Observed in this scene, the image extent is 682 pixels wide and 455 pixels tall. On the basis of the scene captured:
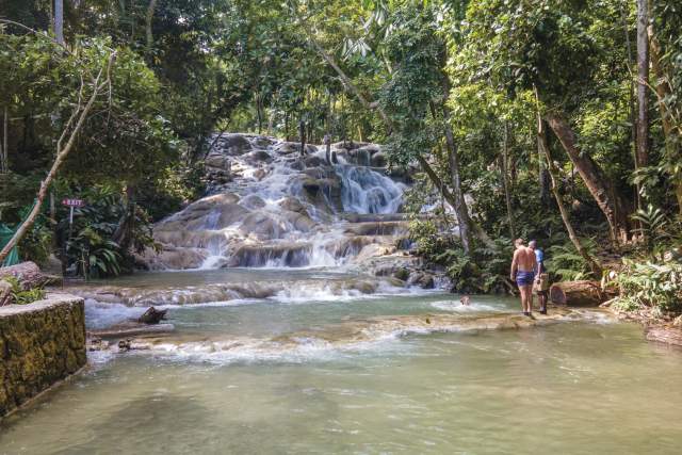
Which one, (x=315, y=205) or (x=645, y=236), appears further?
(x=315, y=205)

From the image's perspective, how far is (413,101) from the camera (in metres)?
14.8

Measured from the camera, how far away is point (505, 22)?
8766mm

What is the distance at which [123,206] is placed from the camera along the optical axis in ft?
62.5

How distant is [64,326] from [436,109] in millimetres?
13751

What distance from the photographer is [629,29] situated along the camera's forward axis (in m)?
11.9

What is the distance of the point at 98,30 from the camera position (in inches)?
993

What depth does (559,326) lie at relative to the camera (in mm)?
9273

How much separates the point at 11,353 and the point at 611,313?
413 inches

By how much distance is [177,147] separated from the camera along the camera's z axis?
29.7 ft

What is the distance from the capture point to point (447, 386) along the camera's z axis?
561cm

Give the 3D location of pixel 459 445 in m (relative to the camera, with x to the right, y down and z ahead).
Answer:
(0.93, 1.71, 4.02)

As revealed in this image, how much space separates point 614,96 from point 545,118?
1603mm

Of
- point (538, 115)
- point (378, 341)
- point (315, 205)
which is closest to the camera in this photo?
point (378, 341)

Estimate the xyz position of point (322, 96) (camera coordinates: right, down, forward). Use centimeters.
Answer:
(-75, -528, 2064)

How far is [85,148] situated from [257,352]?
474 cm

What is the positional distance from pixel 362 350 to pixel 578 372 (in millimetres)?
2831

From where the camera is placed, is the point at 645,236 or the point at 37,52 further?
the point at 645,236

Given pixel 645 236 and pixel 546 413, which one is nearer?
pixel 546 413

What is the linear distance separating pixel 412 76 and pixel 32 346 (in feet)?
39.7

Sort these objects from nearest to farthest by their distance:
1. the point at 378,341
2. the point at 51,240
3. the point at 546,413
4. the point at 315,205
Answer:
the point at 546,413, the point at 378,341, the point at 51,240, the point at 315,205

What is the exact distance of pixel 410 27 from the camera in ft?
48.0

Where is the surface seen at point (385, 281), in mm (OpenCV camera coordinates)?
(1327, 1631, 15391)
